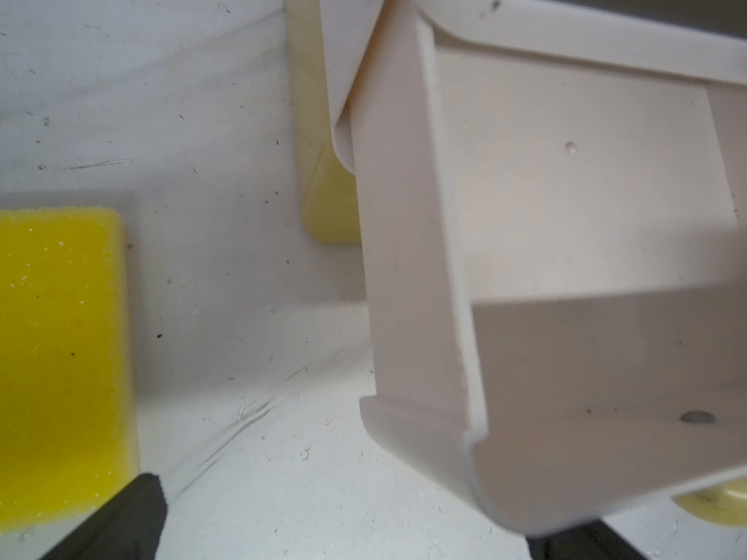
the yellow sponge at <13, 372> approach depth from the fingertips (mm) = 49
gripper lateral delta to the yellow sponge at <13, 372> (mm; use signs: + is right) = -127
